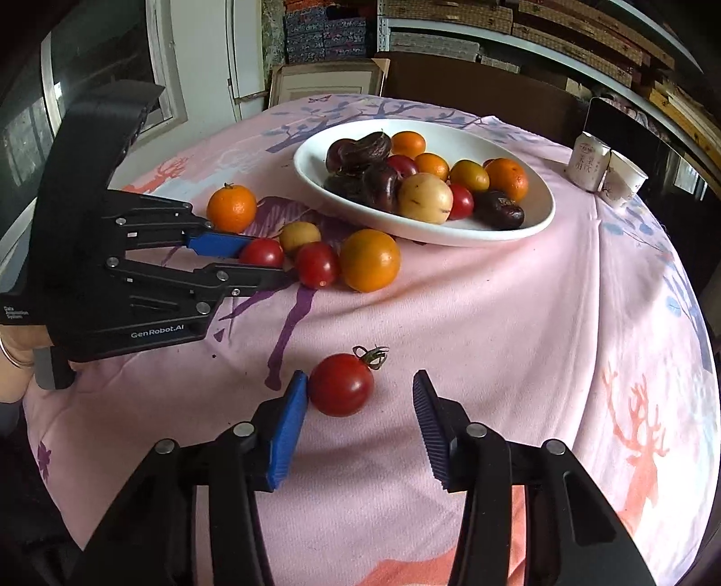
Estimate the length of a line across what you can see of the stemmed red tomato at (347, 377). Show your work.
Physical span ~ 2.7 cm
Endpoints: (317, 365), (373, 387)
Apparent span = sqrt((373 - 317)**2 + (387 - 365)**2) = 60 px
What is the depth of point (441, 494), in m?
0.100
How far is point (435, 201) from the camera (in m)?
0.173
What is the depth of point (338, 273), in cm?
16.9
